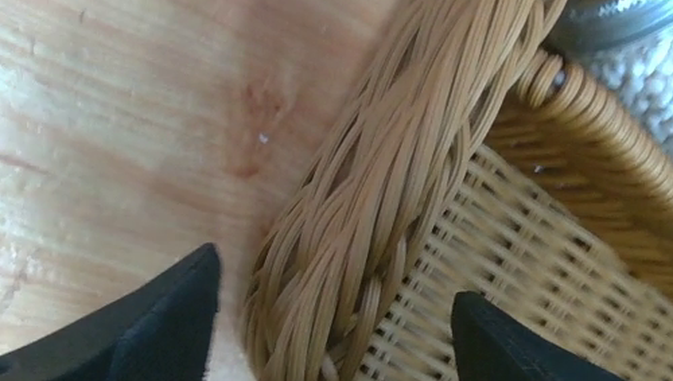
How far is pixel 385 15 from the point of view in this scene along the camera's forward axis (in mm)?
164

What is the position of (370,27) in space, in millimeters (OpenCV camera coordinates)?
(9, -45, 163)

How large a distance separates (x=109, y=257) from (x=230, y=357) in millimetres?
44

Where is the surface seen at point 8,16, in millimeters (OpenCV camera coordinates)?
(-73, -38, 130)

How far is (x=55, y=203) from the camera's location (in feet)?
0.459

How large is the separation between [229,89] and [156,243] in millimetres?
44

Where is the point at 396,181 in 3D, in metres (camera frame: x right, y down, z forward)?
(0.010, -0.002, 0.102)

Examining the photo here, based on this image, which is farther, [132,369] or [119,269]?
[119,269]

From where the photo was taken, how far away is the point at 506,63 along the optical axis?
10.9 centimetres

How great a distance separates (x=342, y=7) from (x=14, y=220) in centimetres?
9.9

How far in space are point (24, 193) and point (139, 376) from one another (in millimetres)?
70

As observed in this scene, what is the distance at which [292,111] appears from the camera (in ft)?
0.521

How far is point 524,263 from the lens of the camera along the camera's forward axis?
186 millimetres

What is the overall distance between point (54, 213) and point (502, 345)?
107mm

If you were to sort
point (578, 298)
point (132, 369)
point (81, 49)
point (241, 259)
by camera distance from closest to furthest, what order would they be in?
point (132, 369) → point (81, 49) → point (241, 259) → point (578, 298)

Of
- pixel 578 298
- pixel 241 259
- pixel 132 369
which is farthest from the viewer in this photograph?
pixel 578 298

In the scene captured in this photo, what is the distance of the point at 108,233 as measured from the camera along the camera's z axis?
0.477 feet

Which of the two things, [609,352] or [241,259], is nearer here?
[241,259]

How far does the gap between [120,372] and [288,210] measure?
78 mm

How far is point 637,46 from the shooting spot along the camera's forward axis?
0.134 m

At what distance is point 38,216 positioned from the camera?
5.46 inches

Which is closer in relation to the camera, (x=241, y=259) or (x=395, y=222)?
(x=395, y=222)

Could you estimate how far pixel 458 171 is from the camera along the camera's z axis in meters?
0.109
